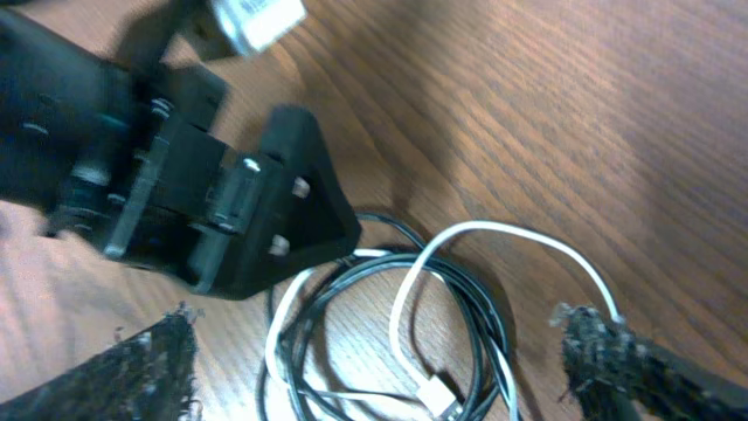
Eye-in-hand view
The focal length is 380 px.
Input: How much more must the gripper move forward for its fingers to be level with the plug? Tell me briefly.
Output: 6.5 cm along the approach axis.
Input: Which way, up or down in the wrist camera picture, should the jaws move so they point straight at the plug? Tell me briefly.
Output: In the picture, down.
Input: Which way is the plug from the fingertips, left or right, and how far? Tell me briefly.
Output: 3.3 cm right, more or less.
